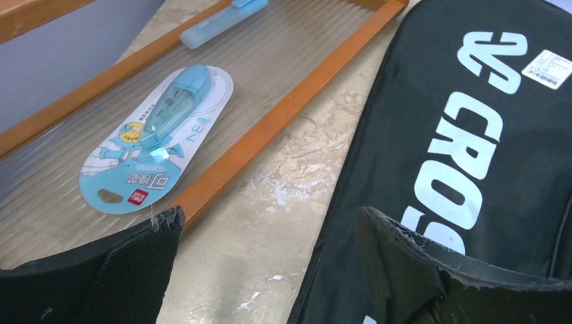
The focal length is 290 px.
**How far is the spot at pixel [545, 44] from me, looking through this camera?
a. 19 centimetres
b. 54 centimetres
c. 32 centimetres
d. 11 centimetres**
c

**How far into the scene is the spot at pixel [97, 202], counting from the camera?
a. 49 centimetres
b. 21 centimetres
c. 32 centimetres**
b

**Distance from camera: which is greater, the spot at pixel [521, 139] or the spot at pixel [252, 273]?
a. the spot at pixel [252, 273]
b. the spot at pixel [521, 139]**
b

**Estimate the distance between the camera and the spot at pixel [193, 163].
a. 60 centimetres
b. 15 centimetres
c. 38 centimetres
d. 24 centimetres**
d

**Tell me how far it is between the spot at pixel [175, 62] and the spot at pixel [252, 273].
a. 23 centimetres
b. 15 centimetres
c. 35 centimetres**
a

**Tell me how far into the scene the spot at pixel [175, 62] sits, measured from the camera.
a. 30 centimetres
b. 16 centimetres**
a

